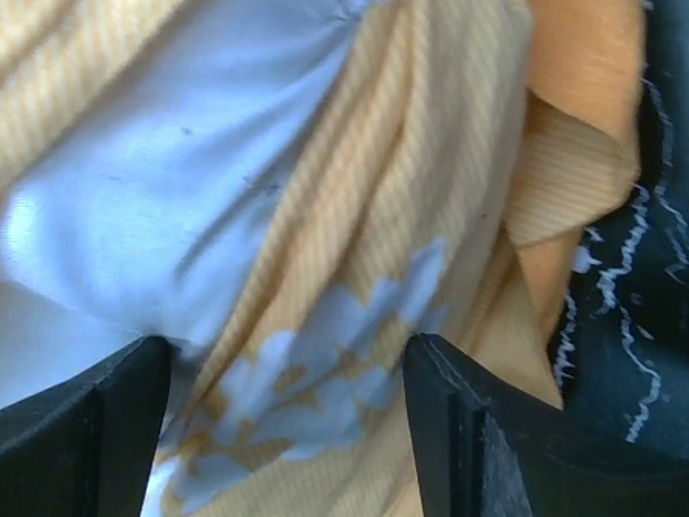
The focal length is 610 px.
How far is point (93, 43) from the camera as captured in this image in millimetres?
103

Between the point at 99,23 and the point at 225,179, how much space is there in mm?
34

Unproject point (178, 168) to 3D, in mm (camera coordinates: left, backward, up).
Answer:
(32, -116, 17)

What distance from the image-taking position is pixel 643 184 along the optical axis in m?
0.175

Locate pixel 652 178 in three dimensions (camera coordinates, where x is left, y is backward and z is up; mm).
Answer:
(-86, -173, 22)

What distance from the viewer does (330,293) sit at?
0.444ft

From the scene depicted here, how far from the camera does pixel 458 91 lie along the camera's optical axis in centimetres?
12.4

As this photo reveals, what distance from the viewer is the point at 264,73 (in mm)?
112

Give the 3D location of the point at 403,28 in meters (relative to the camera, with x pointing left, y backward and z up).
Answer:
(-0.011, -0.115, 0.043)

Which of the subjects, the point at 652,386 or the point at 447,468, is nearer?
the point at 447,468

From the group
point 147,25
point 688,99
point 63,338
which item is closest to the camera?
point 147,25

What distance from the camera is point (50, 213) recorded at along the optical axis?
0.379 ft

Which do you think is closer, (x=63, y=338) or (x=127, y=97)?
(x=127, y=97)

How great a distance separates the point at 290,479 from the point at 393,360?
2.01 inches

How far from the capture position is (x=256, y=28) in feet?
0.356

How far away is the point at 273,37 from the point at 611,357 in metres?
0.143

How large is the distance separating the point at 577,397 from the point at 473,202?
9.4cm

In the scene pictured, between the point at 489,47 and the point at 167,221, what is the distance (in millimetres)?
73

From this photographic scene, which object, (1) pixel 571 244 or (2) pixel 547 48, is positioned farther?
(1) pixel 571 244

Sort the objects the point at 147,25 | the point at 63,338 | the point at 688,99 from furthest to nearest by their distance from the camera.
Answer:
1. the point at 688,99
2. the point at 63,338
3. the point at 147,25

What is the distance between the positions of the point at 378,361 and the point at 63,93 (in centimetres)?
9.1

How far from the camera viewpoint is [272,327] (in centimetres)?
13.3

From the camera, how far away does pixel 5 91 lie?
107mm
